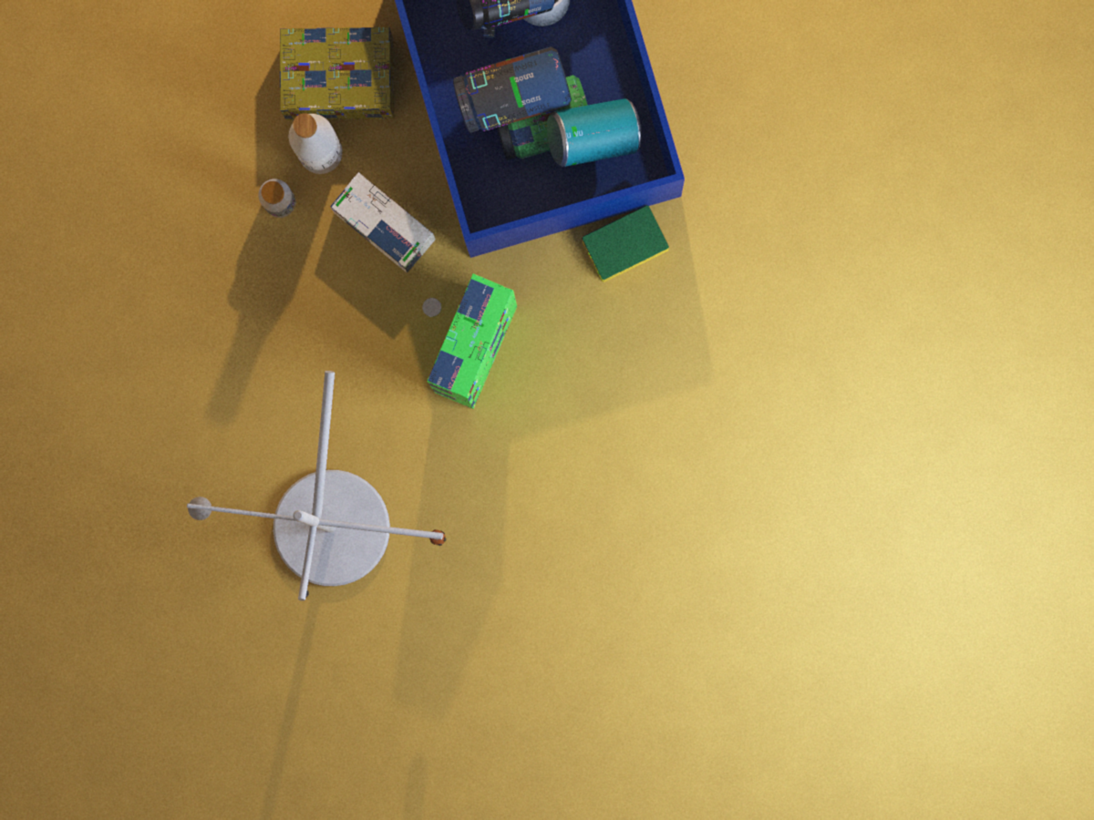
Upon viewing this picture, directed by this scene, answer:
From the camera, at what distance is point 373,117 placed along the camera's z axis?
421.6 cm

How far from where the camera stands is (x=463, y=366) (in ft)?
13.122

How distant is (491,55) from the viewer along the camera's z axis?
4232 mm

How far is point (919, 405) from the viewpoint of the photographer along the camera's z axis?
4191 millimetres

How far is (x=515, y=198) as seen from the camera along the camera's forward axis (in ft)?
13.837

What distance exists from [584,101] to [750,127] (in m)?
0.244

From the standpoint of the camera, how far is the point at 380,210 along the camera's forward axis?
13.637ft

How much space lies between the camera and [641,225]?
418.3 centimetres

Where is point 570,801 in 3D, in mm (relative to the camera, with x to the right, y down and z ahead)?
(31, 528, 4161)

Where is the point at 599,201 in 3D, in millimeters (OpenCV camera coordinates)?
(69, -273, 4047)

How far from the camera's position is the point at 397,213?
13.635 ft

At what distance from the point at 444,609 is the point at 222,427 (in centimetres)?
39.1

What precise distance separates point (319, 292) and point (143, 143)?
1.044ft

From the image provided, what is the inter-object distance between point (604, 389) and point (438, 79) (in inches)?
19.04
